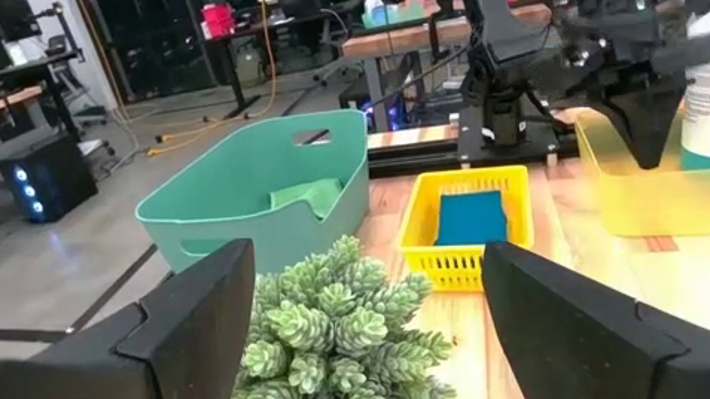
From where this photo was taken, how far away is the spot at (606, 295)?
About 0.08 m.
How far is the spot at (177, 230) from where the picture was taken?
About 0.42 m.
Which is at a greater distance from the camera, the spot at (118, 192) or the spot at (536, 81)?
The spot at (118, 192).
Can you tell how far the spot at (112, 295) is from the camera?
About 2.26 m.
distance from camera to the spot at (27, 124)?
About 3.45 m.
